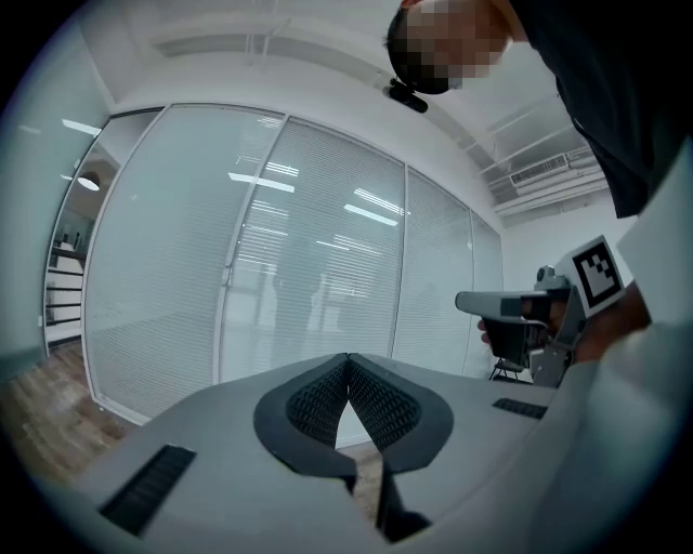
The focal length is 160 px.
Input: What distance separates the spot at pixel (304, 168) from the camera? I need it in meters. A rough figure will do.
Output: About 0.88 m
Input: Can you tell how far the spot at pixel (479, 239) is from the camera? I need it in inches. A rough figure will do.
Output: About 64 in
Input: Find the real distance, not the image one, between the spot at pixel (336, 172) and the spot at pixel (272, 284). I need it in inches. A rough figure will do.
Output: About 32 in
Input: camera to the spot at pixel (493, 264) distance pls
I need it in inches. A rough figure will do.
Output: About 69 in
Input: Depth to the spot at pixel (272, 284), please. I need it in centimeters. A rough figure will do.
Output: About 79 cm
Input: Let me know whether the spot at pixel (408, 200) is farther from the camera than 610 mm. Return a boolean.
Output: True
